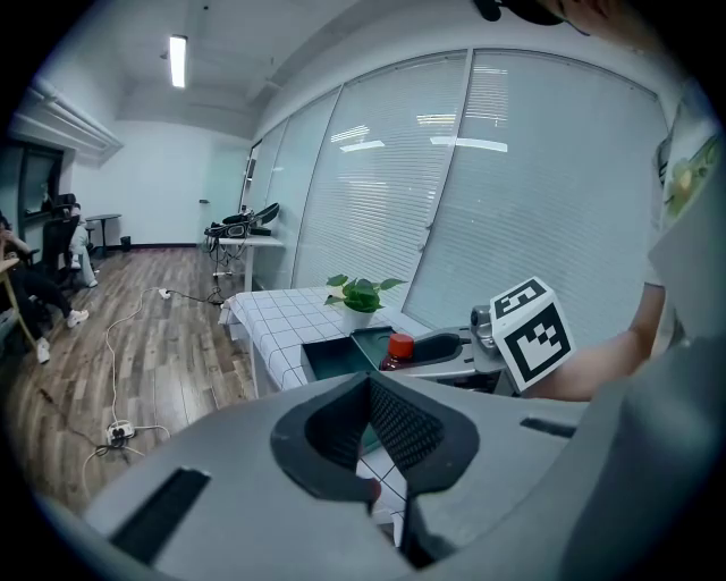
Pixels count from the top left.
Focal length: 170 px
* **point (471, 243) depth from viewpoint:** 627 millimetres
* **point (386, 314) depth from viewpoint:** 754 millimetres
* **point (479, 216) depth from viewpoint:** 593 millimetres
